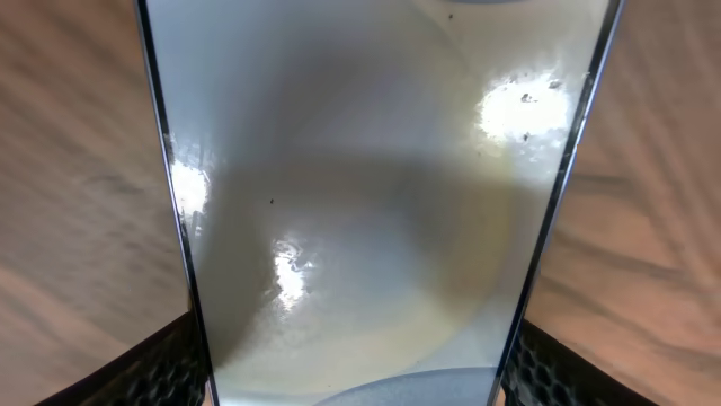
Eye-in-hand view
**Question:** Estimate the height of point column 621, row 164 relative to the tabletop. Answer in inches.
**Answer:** around 0.0 inches

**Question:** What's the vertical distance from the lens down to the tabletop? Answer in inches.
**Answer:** around 3.0 inches

